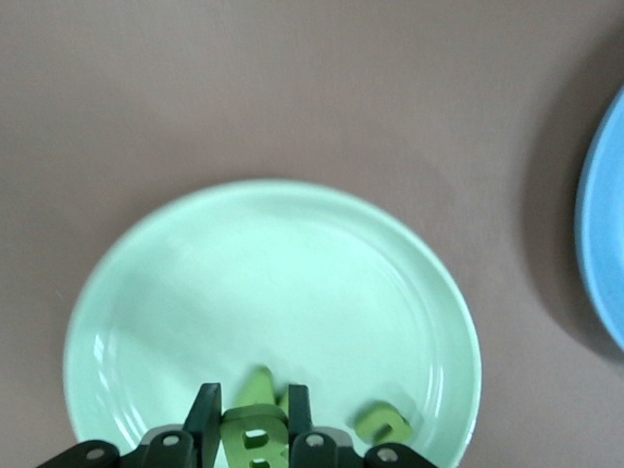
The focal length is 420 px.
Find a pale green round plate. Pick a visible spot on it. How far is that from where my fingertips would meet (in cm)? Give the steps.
Where the fingertips would meet: at (253, 425), depth ≈ 16.4 cm
Pale green round plate: at (294, 278), depth ≈ 21.0 cm
Forward = object depth - fingertip depth = 21.0 - 16.4 = 4.6 cm
Right of the fingertips ≈ 1.7 cm
Down from the fingertips ≈ -5.6 cm
Distance = √(forward² + right² + down²) = √(4.6² + 1.7² + (-5.6)²) = 7.4 cm
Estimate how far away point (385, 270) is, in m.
0.206
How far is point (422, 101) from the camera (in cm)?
19.8
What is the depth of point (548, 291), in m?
0.216
